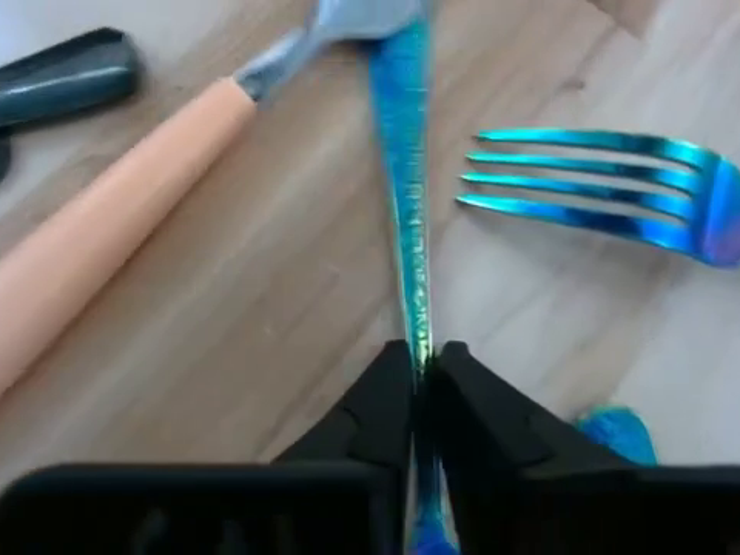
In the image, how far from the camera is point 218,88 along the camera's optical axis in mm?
102

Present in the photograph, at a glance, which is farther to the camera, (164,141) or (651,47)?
(651,47)

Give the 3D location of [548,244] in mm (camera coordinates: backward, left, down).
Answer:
(-109, -39, -7)

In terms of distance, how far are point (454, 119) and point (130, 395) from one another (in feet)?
0.29

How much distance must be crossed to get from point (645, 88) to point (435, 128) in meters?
0.06

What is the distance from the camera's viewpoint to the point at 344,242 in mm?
105

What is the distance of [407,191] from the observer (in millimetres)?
107

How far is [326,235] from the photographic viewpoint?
0.10m

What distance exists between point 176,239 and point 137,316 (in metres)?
0.02

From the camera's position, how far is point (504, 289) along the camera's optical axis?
10.6 cm

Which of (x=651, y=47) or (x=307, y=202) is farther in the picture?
(x=651, y=47)

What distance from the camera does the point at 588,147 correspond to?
0.346 ft

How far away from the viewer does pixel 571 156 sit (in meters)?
0.11

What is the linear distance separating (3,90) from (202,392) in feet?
0.25

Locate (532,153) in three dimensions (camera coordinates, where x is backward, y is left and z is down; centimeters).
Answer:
(-10.9, -3.6, -2.7)

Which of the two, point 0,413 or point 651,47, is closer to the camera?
point 0,413

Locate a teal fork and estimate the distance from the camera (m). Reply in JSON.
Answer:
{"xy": [403, 185], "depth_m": 0.107}

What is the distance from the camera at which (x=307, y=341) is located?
0.336 ft
